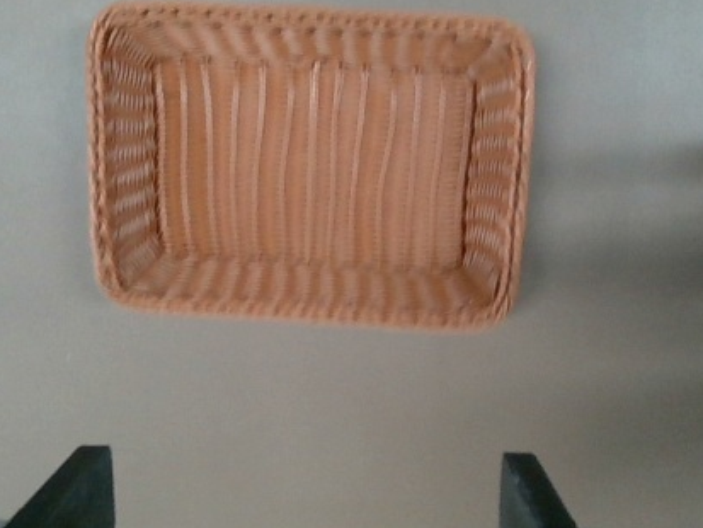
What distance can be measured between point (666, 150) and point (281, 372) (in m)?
0.396

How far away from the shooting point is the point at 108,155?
523mm

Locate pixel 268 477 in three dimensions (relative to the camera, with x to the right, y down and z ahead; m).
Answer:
(-0.081, 0.205, 0.642)

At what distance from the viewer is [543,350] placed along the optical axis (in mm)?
609

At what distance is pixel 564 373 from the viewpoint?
0.614 m

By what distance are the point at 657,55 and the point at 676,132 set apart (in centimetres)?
6.8

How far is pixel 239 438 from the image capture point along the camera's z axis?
63.4cm

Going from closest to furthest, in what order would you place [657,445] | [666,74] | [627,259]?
1. [666,74]
2. [627,259]
3. [657,445]

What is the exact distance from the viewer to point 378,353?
613mm

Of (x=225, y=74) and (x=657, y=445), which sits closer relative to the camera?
(x=225, y=74)

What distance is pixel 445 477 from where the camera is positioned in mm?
639

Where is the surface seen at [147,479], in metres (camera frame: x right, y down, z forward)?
(-0.199, 0.209, 0.646)

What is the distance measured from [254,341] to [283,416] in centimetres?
7.8

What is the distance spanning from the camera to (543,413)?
623mm

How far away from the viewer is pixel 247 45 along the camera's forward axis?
0.526 meters

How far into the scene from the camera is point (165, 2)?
49.0 centimetres

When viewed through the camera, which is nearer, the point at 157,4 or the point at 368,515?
the point at 157,4

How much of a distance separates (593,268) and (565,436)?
16.4 cm

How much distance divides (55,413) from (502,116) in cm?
49.2

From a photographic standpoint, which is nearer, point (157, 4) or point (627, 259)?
point (157, 4)

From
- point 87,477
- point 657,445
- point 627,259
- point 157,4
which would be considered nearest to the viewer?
point 87,477

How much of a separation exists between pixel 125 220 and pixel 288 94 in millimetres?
174

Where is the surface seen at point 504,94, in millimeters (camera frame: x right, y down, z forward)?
(121, -134, 517)
